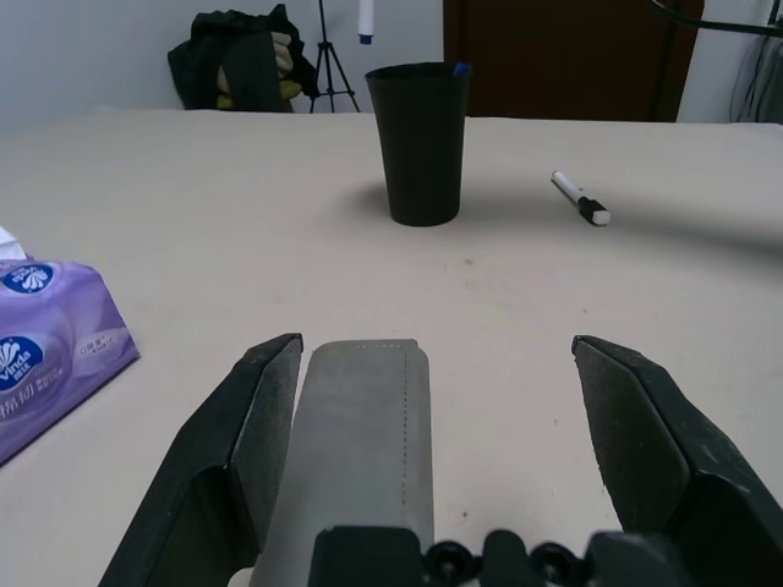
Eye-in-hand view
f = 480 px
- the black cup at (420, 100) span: 132 millimetres
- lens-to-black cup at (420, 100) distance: 331 millimetres
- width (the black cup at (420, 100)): 63 millimetres
